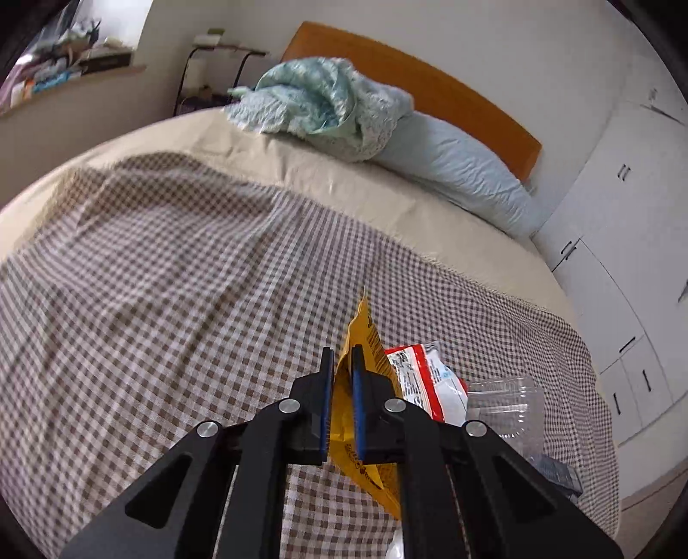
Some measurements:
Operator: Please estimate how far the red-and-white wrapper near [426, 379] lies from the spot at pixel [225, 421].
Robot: Measured point to point, the red-and-white wrapper near [426, 379] and the spot at pixel [225, 421] are 18.4 cm apart.
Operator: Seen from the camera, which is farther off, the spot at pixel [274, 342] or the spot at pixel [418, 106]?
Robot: Between the spot at pixel [274, 342] and the spot at pixel [418, 106], the more distant from the lens is the spot at pixel [418, 106].
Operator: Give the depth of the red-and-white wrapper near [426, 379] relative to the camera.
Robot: The camera sees the red-and-white wrapper near [426, 379] at a depth of 22.9 cm.
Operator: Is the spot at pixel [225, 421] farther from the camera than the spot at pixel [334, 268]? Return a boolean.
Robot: False
